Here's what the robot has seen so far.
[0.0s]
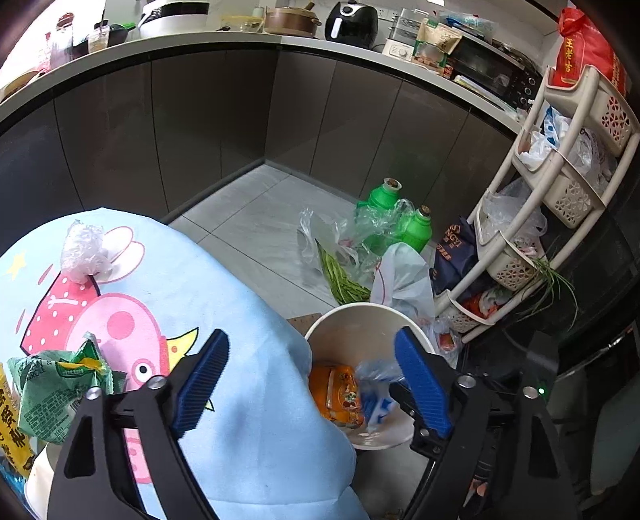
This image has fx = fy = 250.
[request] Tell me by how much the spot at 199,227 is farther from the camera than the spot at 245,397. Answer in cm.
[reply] About 83.6 centimetres
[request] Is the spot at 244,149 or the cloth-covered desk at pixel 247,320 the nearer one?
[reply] The cloth-covered desk at pixel 247,320
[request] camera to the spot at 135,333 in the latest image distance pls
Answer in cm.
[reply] About 14.9 centimetres
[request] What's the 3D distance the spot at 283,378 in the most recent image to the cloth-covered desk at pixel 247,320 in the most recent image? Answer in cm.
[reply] About 5.3 centimetres
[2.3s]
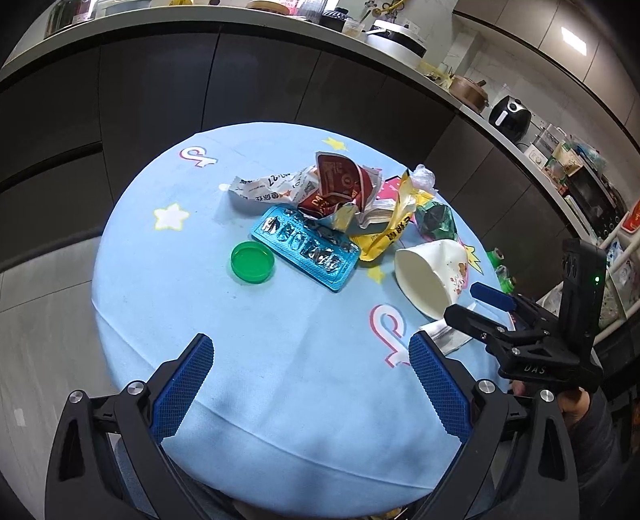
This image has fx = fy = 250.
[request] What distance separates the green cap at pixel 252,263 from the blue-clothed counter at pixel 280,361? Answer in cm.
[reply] About 8.4 centimetres
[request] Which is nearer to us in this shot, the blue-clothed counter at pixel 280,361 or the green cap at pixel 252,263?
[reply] The blue-clothed counter
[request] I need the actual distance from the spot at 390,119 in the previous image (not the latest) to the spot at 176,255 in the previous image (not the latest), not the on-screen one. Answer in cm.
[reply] About 103.6 centimetres
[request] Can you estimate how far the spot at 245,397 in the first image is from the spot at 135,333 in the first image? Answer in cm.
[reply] About 10.2 centimetres
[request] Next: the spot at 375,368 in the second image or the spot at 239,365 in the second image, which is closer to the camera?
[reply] The spot at 239,365 in the second image
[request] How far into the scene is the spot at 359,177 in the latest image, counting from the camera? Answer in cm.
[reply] About 21.0 centimetres
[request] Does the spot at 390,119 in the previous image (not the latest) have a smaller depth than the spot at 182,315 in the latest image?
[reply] Nope
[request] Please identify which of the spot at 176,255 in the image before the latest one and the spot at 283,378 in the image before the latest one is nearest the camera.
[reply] The spot at 283,378 in the image before the latest one
